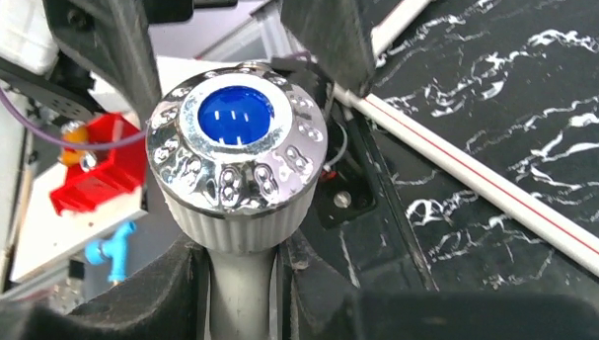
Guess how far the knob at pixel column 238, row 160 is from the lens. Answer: 8 cm
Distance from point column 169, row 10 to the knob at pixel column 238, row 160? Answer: 13 cm
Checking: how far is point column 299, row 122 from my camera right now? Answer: 9 cm
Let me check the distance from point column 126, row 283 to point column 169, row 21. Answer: 14 cm
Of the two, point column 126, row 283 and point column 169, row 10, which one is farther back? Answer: point column 169, row 10
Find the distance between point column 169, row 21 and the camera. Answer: 19 cm
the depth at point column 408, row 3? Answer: 55 cm
